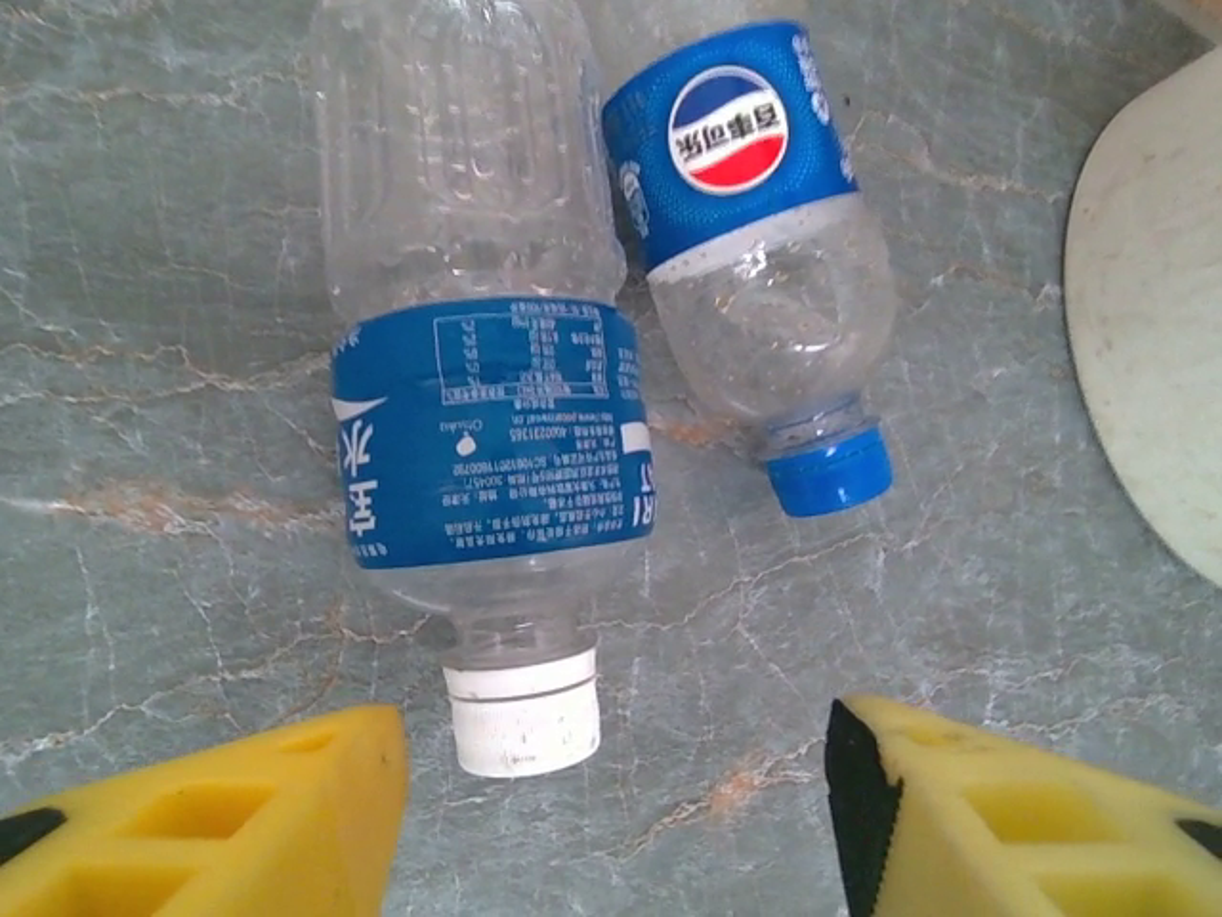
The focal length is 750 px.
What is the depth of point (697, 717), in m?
0.205
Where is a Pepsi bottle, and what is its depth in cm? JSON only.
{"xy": [764, 287], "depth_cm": 17.0}
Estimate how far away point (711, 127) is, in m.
0.165
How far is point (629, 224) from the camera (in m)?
0.198
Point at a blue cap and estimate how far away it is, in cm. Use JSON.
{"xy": [831, 470], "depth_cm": 18.5}
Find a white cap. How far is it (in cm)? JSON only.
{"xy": [522, 713], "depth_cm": 14.2}
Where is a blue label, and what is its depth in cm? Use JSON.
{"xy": [491, 436], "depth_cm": 12.9}
